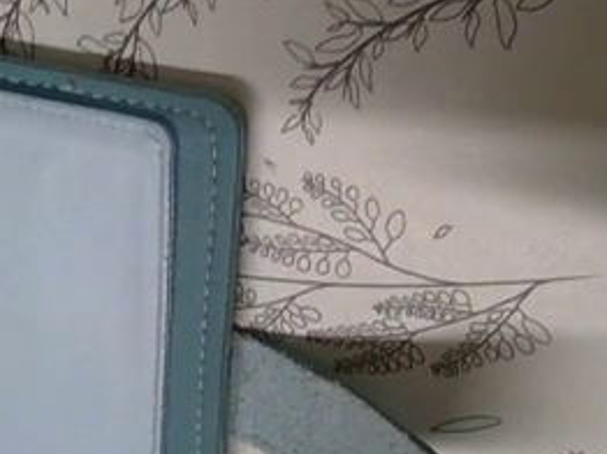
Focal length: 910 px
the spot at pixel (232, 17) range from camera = 12.9 centimetres
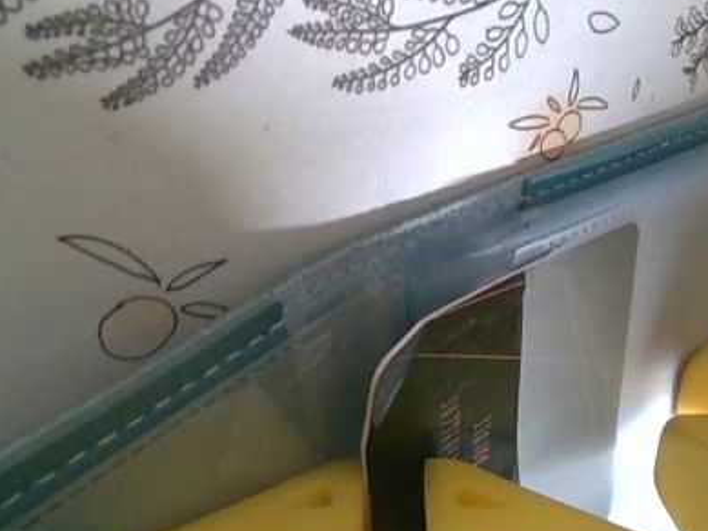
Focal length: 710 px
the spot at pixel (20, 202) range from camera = 6.9 centimetres
